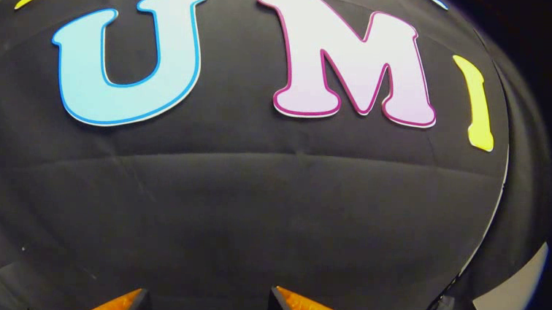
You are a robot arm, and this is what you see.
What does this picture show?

It shows a black fabric-like surface with large colourful cut-out letters on it, and two orange-and-dark gripper tips at the bottom edge.

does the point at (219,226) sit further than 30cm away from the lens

Yes

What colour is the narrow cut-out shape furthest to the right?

Bright yellow

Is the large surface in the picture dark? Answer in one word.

Yes

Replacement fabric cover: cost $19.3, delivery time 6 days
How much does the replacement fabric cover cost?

The replacement fabric cover costs $19.3.

